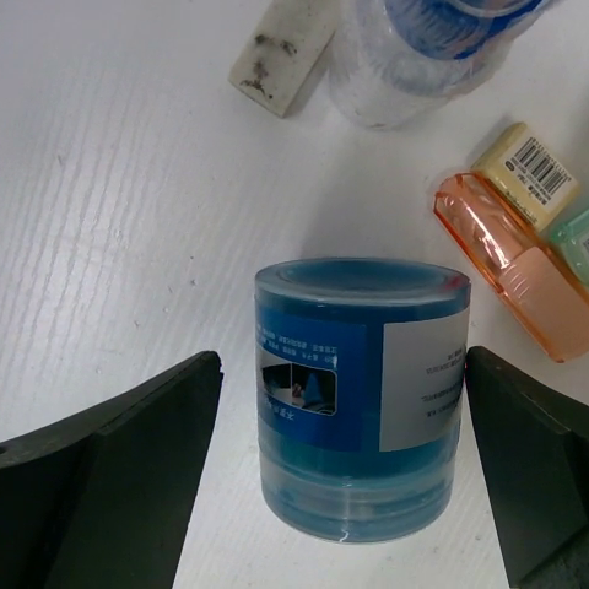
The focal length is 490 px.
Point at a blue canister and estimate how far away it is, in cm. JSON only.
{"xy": [320, 466], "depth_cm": 12.2}
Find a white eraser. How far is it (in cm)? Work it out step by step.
Location: (281, 55)
Endpoints: (257, 27), (314, 62)
Size in the image = sqrt((314 - 257)**2 + (62 - 27)**2) = 67 px
Actual size ~ 2.0 cm
Depth = focal length * actual size / size in the image = 490 * 2.0 / 67 = 14.6 cm
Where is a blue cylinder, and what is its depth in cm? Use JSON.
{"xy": [360, 406], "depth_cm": 11.8}
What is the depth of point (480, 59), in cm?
7.8
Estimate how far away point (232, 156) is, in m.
0.165
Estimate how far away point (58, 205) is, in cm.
16.2
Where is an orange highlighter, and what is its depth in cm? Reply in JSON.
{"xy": [520, 264], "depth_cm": 17.3}
